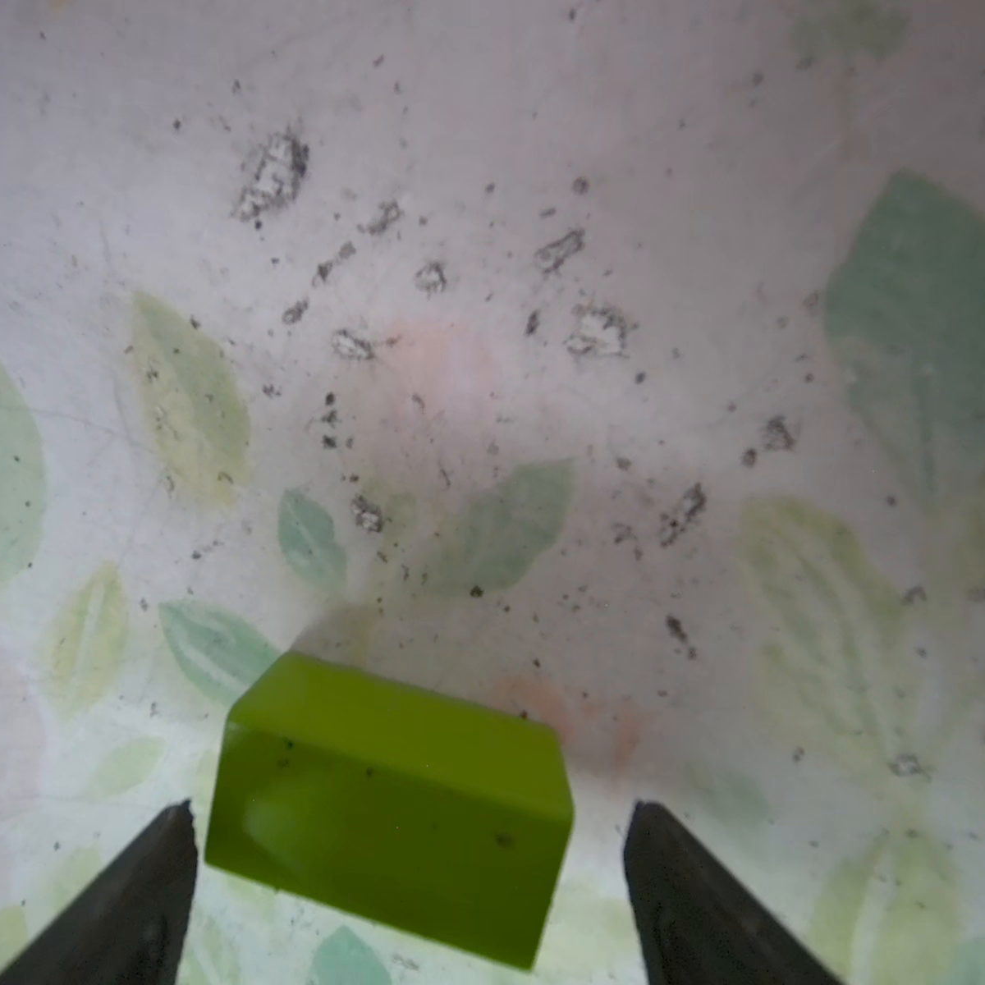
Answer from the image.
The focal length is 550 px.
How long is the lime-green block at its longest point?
61 millimeters end to end.

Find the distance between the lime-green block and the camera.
95 millimeters, roughly.

